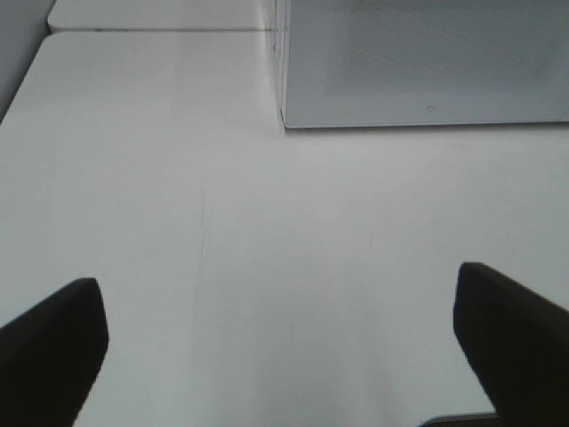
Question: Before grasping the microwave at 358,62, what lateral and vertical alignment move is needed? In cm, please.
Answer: The horizontal and vertical correction to target the microwave at 358,62 is 9.0 centimeters right and 3.6 centimeters up.

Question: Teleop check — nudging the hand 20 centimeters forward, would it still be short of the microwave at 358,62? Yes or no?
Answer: yes

